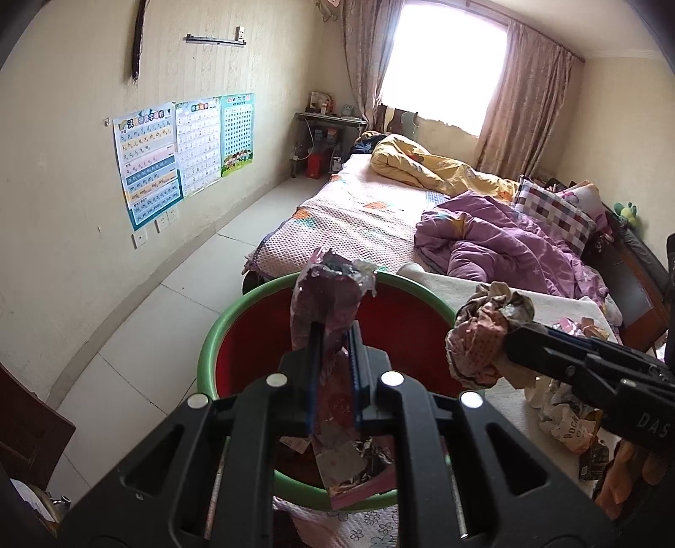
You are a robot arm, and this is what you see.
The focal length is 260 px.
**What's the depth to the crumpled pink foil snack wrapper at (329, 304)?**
10.1cm

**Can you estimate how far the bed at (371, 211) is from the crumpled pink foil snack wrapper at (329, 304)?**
121.2cm

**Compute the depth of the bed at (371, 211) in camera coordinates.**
126.7cm

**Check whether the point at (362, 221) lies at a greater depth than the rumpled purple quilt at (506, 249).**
yes

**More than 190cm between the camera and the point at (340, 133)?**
yes

